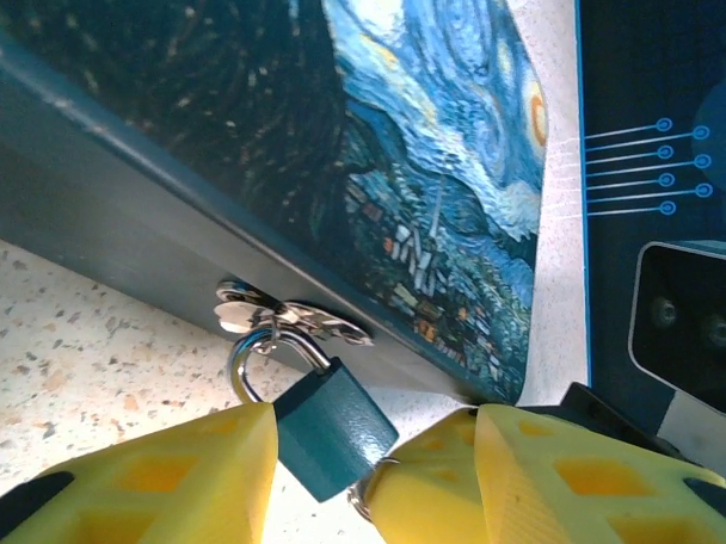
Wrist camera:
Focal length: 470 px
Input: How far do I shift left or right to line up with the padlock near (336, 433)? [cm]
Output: 0.9 cm left
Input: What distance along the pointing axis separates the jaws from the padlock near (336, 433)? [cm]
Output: 0.6 cm
